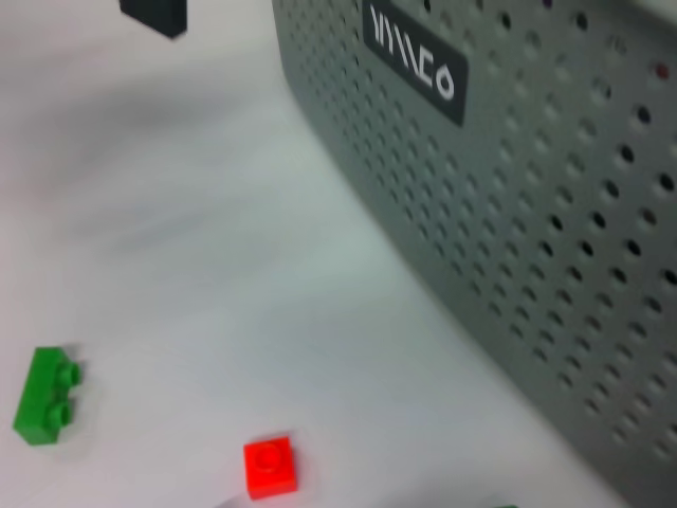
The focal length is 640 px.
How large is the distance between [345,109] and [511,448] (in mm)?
145

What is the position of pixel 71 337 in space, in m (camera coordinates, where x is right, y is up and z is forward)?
(-0.110, -0.032, 0.260)

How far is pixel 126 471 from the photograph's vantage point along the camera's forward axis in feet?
0.735

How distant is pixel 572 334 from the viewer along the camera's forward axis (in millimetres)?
181

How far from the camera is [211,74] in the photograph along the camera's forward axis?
0.366 metres

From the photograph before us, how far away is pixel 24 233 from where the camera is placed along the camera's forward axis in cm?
29.7

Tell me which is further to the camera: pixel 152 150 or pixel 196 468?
pixel 152 150

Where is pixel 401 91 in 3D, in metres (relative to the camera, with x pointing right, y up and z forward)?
(0.018, 0.054, 0.210)

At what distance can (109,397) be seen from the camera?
0.795ft

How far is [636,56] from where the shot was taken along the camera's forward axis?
0.399ft

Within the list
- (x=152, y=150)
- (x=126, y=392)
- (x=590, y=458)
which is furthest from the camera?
(x=152, y=150)

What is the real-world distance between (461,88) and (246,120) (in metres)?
0.185

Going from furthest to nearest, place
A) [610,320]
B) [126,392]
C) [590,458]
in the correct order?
[126,392]
[590,458]
[610,320]

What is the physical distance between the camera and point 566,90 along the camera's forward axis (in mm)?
142

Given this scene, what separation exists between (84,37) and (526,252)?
32.8 centimetres

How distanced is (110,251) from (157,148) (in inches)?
2.67

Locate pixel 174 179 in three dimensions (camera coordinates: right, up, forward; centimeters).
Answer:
(-8.4, 3.8, 31.5)

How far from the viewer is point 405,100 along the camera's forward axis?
0.687ft

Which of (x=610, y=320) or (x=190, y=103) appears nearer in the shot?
(x=610, y=320)

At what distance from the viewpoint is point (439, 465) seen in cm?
22.0

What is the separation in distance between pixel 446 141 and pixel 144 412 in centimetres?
14.6

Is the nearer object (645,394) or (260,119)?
(645,394)

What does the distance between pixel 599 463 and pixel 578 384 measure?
0.102 ft
